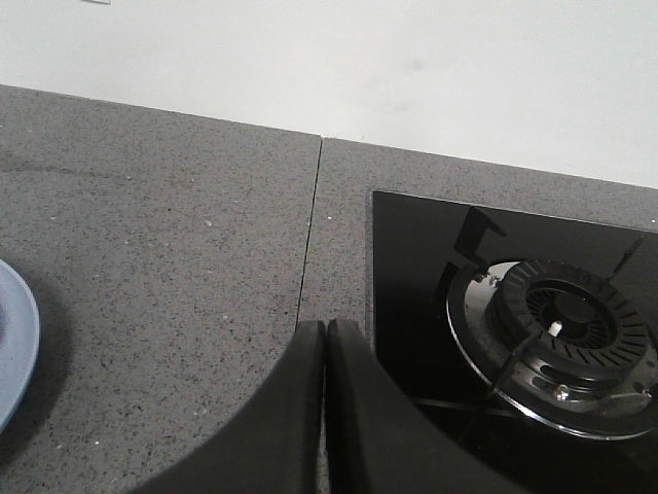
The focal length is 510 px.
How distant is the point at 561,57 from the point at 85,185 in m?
0.493

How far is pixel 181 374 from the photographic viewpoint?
337 millimetres

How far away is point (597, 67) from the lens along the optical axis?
0.537 metres

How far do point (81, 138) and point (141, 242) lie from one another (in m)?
0.176

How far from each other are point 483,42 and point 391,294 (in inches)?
11.53

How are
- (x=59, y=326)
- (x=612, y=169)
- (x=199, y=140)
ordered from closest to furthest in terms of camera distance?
(x=59, y=326) < (x=199, y=140) < (x=612, y=169)

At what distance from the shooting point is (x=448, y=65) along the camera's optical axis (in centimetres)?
54.1

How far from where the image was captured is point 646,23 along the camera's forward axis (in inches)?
19.90

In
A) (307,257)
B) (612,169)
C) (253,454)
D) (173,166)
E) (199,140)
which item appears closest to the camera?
(253,454)

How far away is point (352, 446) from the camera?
0.069 meters

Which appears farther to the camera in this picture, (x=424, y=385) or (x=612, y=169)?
(x=612, y=169)

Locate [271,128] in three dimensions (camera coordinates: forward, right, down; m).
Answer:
(0.599, -0.070, -0.131)

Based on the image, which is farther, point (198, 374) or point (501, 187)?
point (501, 187)

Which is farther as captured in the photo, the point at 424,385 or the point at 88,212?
the point at 88,212

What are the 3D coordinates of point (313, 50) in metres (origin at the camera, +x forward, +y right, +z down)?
(0.538, -0.019, -0.201)

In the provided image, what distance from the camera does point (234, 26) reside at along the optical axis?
1.723 ft

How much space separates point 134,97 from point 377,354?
0.421 metres

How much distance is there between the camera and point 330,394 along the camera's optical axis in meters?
0.099

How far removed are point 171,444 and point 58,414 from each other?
0.231 feet

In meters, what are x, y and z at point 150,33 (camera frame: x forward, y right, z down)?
(0.535, -0.191, -0.218)

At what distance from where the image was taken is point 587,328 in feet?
1.244

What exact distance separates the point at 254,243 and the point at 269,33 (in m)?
0.235

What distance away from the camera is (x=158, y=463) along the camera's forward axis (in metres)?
0.292
